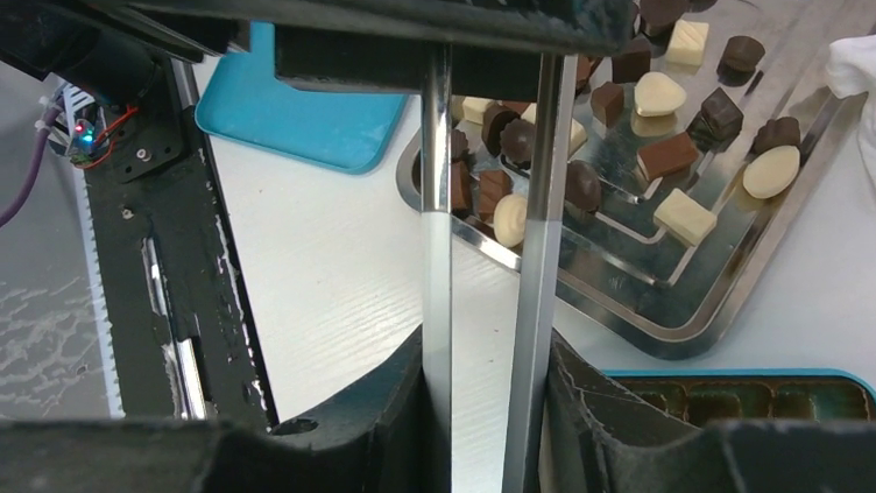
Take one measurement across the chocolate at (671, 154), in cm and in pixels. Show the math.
Physical size ~ 3.9 cm
Opposite edges: (639, 167), (695, 146)
Apparent size = sqrt((695 - 639)**2 + (167 - 146)**2) = 60 px
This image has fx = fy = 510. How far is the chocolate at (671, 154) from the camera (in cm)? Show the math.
Depth = focal length * physical size / apparent size = 510 * 3.9 / 60 = 33.1 cm
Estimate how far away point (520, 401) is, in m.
0.104
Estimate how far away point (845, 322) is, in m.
0.306
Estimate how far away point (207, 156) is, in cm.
43.3
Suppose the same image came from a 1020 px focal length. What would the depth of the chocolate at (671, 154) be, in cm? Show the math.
Depth = focal length * physical size / apparent size = 1020 * 3.9 / 60 = 66.3 cm
